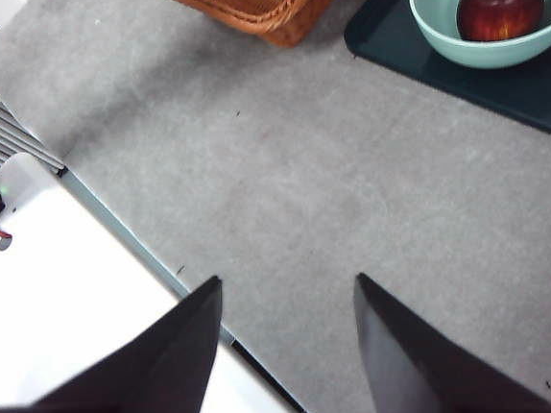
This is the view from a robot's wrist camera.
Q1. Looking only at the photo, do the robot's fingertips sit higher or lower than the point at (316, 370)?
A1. The robot's fingertips are higher in the photo.

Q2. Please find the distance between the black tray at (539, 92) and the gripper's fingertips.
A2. Around 28.7cm to the black tray at (539, 92).

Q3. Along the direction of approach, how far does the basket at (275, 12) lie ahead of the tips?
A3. The basket at (275, 12): 29.1cm.

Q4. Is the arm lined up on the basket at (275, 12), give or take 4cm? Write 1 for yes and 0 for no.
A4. 0

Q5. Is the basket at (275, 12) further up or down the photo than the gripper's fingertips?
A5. The basket at (275, 12) is further up in the photo.

